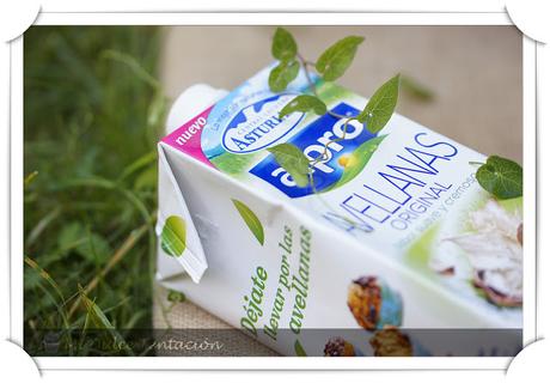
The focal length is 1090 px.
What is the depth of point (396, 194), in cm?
45.2
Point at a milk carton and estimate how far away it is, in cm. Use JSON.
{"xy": [336, 229], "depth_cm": 43.3}
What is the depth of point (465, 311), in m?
0.41
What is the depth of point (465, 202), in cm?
45.3
